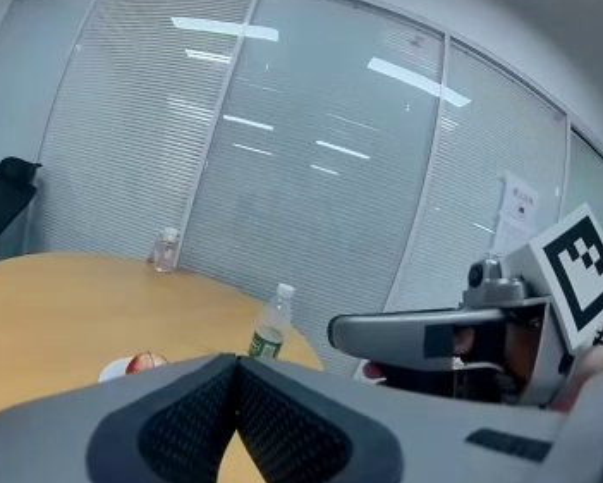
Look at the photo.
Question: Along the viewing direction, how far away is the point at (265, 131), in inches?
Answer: Roughly 47 inches.

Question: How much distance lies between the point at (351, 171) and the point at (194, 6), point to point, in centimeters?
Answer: About 129 centimeters.

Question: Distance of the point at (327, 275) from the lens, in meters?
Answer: Maybe 1.30 meters.

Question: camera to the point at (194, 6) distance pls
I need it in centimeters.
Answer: Roughly 108 centimeters from the viewpoint.

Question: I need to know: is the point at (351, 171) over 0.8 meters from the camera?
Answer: Yes.

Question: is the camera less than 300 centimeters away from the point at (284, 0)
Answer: Yes.

